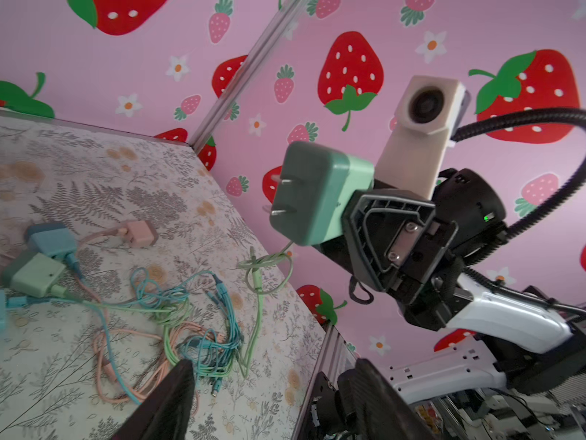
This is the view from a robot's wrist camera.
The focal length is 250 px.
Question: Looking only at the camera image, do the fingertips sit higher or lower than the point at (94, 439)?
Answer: Higher

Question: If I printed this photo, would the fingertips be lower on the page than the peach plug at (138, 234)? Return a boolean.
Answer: True

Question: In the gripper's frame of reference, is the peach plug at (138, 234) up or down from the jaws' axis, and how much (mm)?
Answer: Down: 114 millimeters

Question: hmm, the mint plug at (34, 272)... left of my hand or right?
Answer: Left

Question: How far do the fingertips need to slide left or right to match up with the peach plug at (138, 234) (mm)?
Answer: Left: 240 millimeters

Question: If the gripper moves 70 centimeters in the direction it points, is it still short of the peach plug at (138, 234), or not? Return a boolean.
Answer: False

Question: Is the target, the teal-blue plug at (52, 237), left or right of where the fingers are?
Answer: Left

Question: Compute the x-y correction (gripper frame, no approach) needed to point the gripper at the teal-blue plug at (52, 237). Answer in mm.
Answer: Left: 299 millimeters and down: 70 millimeters

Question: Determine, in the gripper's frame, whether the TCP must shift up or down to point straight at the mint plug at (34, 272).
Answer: Down

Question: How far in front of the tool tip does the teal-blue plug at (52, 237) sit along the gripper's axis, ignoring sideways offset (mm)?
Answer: 225 millimeters

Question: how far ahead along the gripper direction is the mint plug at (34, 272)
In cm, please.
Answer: 17 centimeters

